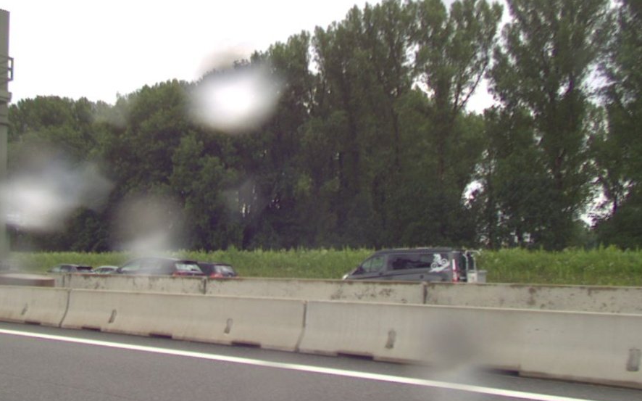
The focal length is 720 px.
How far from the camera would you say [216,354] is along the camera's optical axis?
1099 centimetres

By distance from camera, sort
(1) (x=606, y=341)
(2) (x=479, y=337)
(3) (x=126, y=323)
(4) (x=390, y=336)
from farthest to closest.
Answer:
1. (3) (x=126, y=323)
2. (4) (x=390, y=336)
3. (2) (x=479, y=337)
4. (1) (x=606, y=341)

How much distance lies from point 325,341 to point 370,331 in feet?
2.41

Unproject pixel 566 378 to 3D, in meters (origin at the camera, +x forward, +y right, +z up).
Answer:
(8.86, 2.80, -2.02)

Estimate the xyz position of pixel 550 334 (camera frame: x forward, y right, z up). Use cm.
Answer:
(921, 271, -159)

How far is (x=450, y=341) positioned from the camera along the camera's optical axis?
386 inches

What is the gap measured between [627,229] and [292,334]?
78.6 m

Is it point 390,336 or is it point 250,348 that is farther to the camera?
point 250,348

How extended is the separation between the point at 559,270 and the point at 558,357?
40.7 meters

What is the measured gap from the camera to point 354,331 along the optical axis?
10.6m

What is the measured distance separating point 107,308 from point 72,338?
1.06 m

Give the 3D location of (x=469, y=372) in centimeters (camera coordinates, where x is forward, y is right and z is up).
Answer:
(941, 182, -212)

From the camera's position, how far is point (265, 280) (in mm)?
17134

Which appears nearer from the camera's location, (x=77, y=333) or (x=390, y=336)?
(x=390, y=336)

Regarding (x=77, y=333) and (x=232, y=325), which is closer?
(x=232, y=325)

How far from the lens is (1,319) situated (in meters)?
15.5

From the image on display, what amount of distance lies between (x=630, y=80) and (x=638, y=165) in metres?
8.98

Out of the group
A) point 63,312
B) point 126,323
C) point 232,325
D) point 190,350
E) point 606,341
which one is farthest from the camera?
point 63,312

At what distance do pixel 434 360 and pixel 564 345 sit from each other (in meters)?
1.59

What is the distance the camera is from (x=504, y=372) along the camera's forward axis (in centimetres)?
947

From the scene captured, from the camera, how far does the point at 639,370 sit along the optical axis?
28.0ft

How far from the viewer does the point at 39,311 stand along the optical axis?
48.9 feet

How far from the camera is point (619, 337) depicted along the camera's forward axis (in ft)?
28.9
